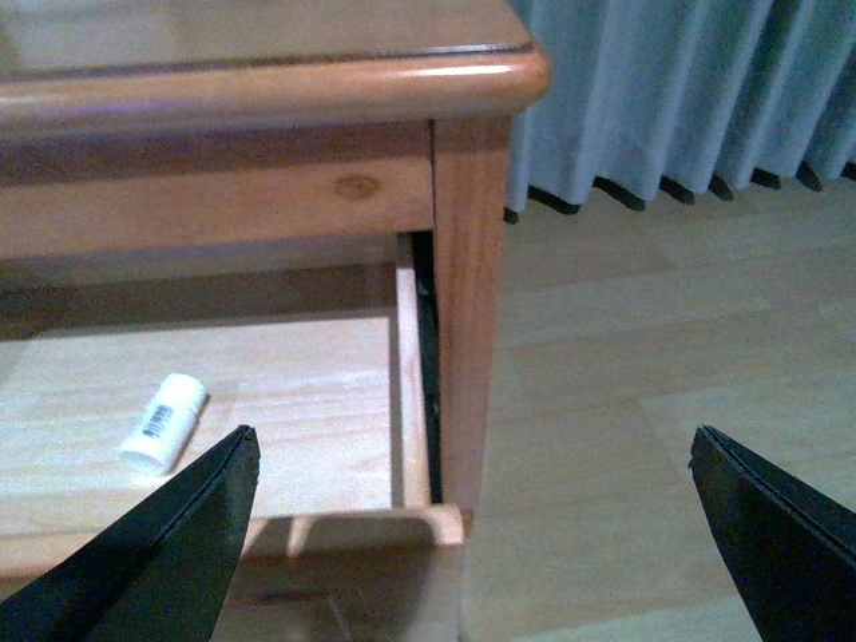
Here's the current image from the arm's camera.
fingertip plane to the drawer at 179,190: 0.19 meters
the drawer at 179,190 left or right of hand: Left
